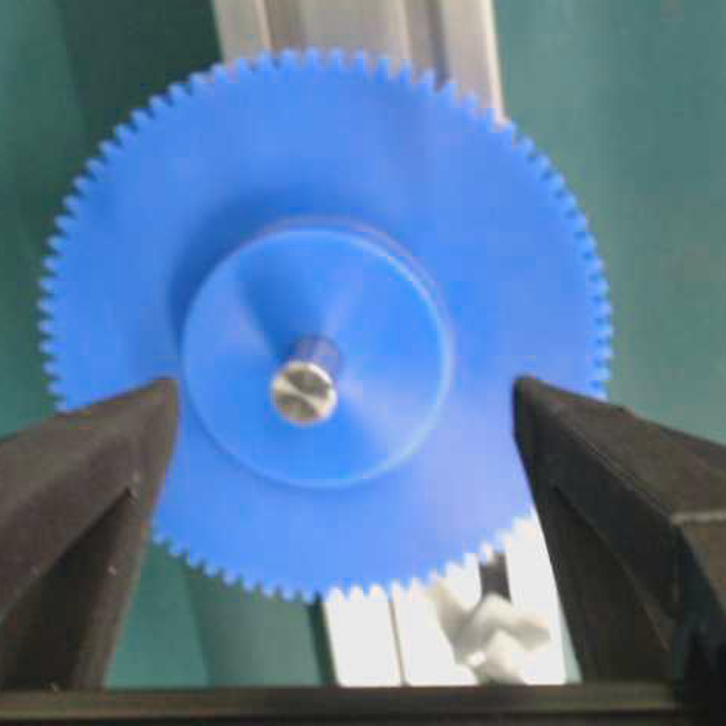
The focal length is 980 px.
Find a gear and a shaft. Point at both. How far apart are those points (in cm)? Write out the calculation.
Gear: at (403, 187), depth ≈ 20.2 cm
Shaft: at (306, 390), depth ≈ 18.8 cm
Difference in the image plane ≈ 4.5 cm
Depth difference = 20.2 - 18.8 = 1.4 cm
Total distance = sqrt(difference in the image plane^2 + depth difference^2) = sqrt(4.5^2 + 1.4^2) = 4.7 cm
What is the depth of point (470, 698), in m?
0.084
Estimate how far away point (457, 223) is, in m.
0.203
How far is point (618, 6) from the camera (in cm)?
23.6
